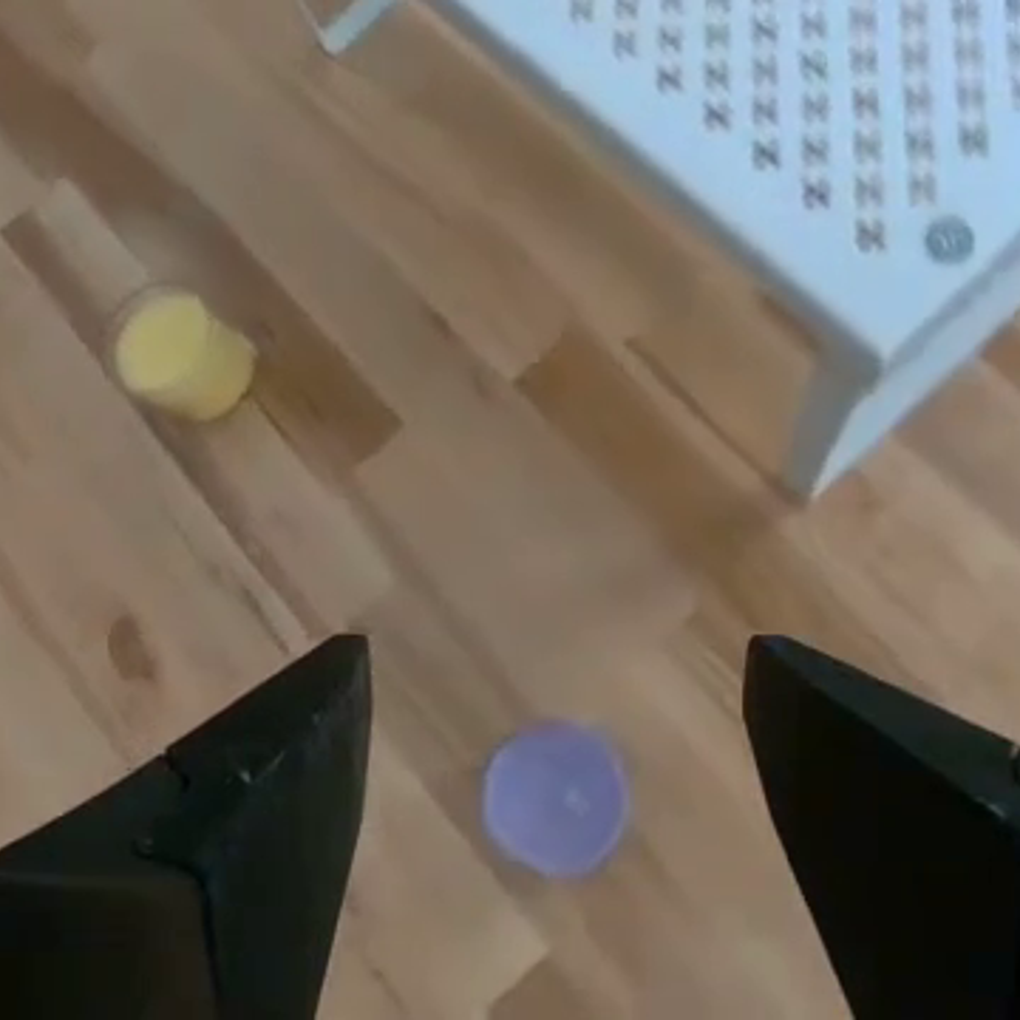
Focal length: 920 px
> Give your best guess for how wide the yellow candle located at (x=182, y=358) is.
Roughly 5.7 cm.
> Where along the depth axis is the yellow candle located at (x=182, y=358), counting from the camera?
I'd estimate 37.4 cm.
